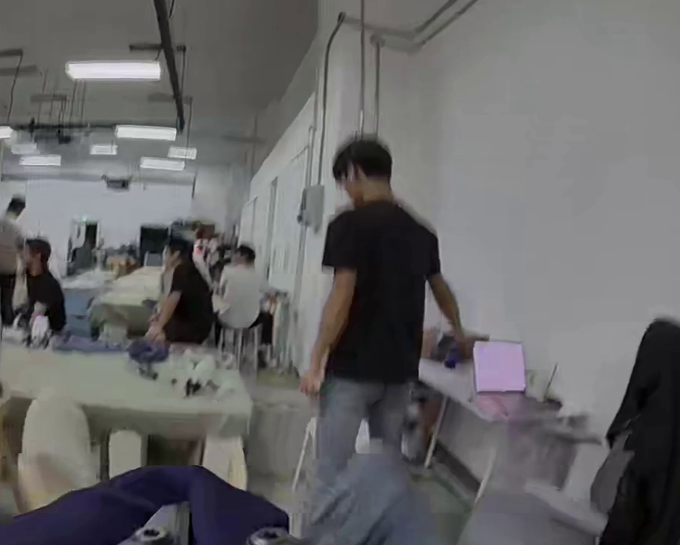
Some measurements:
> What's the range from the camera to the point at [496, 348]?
Roughly 186.1 cm.
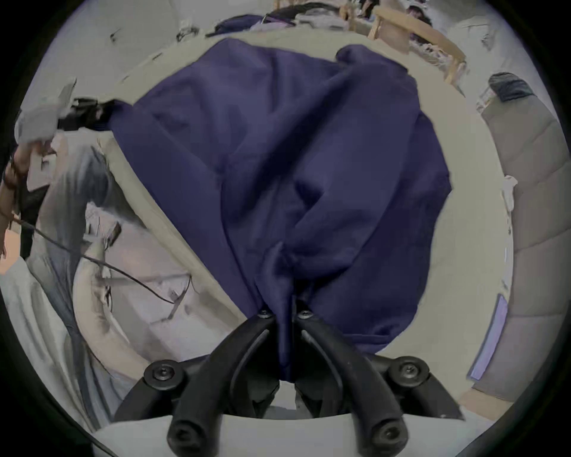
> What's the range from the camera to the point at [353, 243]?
Roughly 13.4 cm.
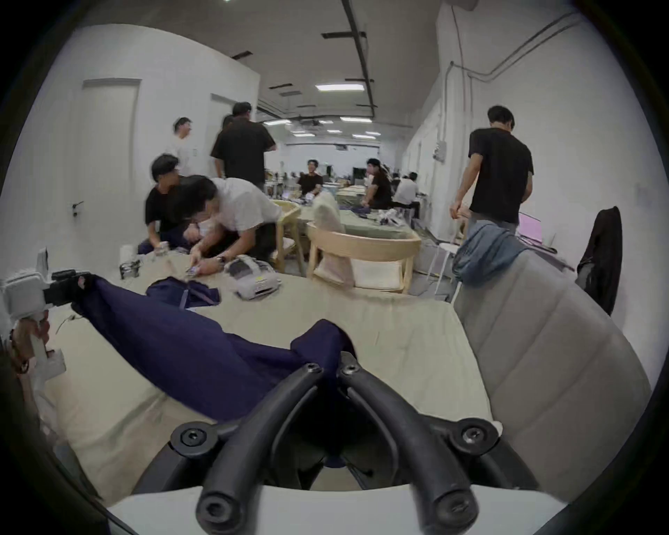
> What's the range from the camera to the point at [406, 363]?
Roughly 51.9 cm.
